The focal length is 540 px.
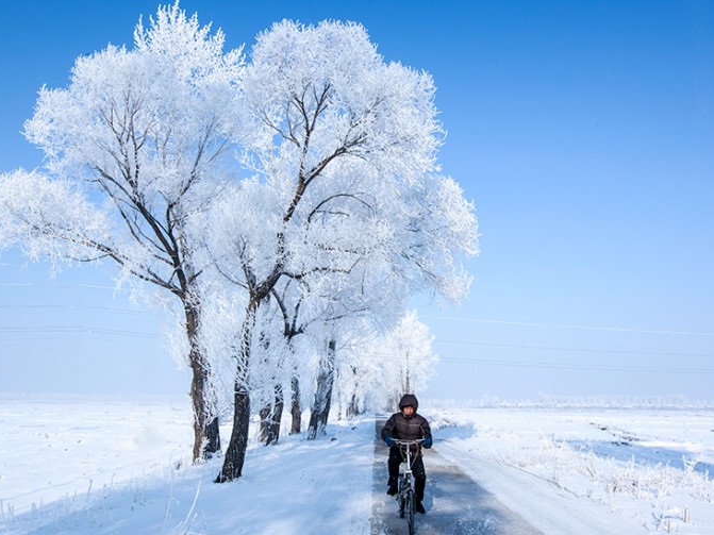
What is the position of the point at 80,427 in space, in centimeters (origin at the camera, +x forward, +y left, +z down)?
(3940, 1993, 1152)

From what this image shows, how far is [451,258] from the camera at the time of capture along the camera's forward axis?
15.3 meters

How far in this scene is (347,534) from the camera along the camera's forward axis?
7.31m

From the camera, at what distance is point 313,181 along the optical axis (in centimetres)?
1533

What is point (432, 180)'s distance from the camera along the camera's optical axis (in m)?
15.8

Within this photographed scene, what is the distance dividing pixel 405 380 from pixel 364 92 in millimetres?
51857

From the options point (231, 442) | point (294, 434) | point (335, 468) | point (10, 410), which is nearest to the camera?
point (231, 442)

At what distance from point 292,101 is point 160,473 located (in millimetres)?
9812

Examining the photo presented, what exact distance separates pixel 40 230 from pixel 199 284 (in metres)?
3.96

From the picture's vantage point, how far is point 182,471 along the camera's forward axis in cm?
1333

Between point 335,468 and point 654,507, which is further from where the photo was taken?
point 335,468

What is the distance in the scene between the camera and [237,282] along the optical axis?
1341 cm

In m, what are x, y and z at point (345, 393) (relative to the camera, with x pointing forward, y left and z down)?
(44.31, 0.95, 10.33)

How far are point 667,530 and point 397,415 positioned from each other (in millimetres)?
4278

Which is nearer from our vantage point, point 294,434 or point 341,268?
point 341,268

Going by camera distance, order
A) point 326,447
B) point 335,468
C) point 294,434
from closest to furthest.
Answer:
point 335,468
point 326,447
point 294,434

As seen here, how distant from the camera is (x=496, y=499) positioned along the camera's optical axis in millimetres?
9933

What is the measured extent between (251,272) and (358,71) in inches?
207

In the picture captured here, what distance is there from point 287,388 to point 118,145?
7.49 metres

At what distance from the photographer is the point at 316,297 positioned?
43.1 ft

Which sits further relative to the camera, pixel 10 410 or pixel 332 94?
pixel 10 410

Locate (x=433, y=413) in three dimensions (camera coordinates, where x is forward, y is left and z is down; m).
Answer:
(63.52, -9.10, 17.30)

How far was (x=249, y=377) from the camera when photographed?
39.9 feet
